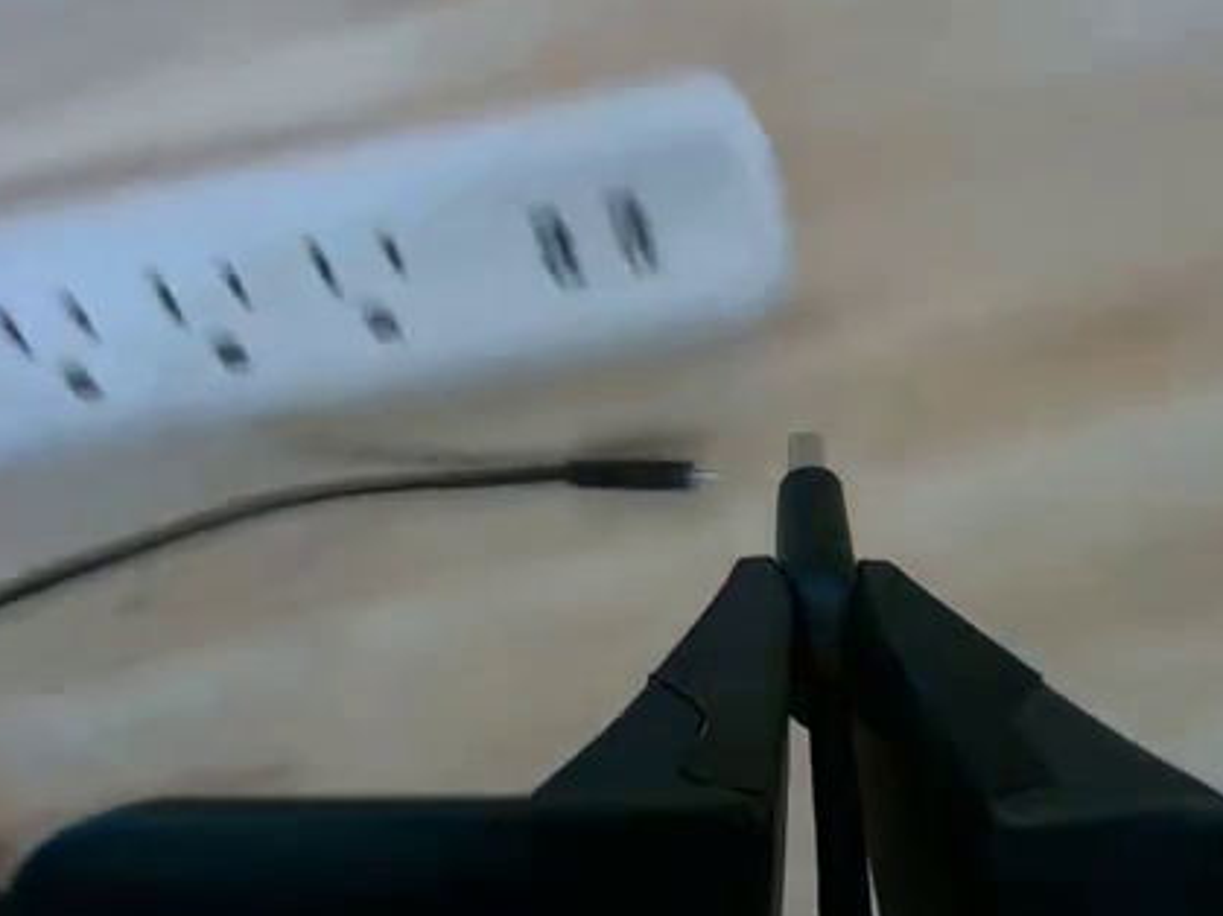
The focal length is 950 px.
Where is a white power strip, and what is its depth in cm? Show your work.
Pixel: (558, 234)
Opposite edges: (265, 169), (313, 404)
Apparent span = √((313 − 265)² + (404 − 169)²) = 240 px
Real span ≈ 4.5 cm
Distance from the camera = focal length × real span / apparent span = 950 × 4.5 / 240 = 17.8 cm
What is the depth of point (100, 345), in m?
0.176
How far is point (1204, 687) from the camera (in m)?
0.291
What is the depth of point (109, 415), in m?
0.183
